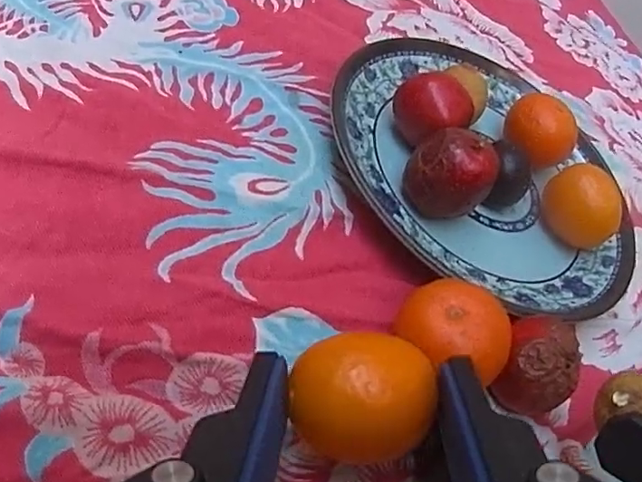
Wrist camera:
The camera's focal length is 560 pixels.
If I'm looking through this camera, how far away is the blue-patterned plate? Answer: The camera is 20.8 cm from the blue-patterned plate.
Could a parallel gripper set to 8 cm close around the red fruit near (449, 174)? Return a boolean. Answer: true
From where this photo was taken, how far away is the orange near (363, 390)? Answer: Around 11.5 cm.
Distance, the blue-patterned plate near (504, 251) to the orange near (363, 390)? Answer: Around 11.1 cm, point to point.
